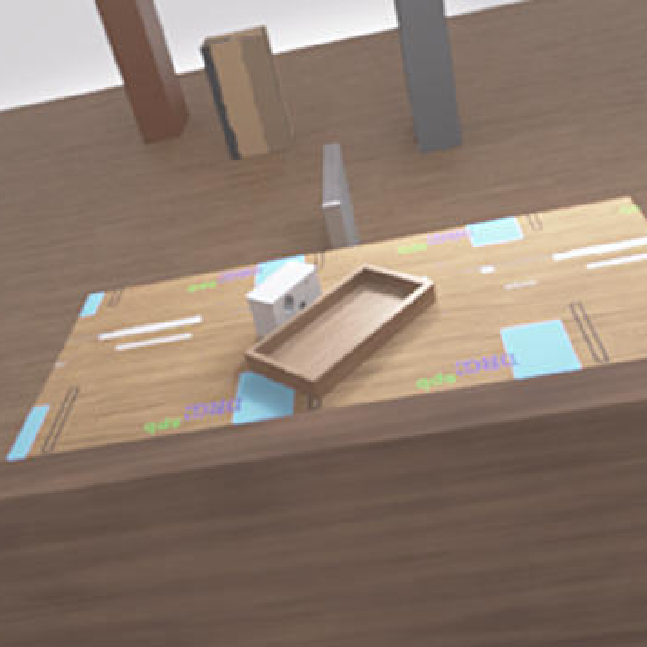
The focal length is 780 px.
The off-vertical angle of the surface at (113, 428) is 90 deg.
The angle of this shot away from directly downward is 58 deg.
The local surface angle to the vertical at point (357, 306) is 90 deg.
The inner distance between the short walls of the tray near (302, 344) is 18cm.
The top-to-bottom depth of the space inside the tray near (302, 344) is 2cm.
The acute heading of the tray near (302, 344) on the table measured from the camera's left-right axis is 47 deg.
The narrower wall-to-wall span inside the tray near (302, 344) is 9cm.
